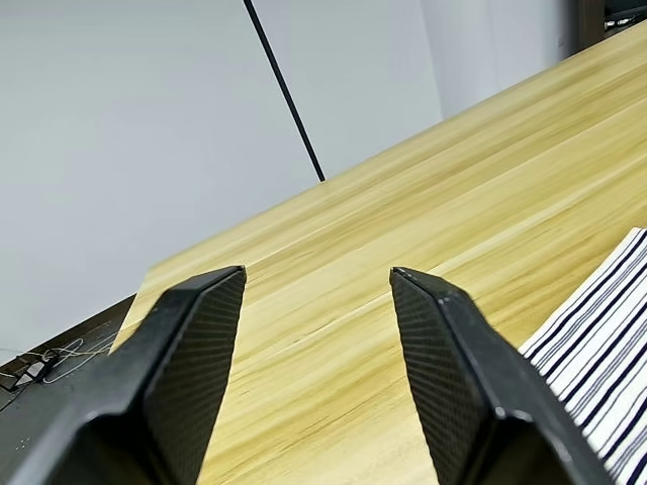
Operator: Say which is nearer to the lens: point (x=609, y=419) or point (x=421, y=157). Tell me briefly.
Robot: Point (x=609, y=419), it seems.
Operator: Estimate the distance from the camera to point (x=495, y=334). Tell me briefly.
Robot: 2.4 inches or so.
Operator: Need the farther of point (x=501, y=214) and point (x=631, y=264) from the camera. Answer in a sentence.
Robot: I think point (x=501, y=214).
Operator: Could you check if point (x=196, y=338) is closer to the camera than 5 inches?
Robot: Yep.
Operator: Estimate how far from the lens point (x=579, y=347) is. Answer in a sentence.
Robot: I'd say 10.0 inches.
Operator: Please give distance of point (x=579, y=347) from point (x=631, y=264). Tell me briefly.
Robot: Best guess: 4.5 inches.
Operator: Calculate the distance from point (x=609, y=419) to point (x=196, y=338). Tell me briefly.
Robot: Roughly 11.1 inches in a straight line.
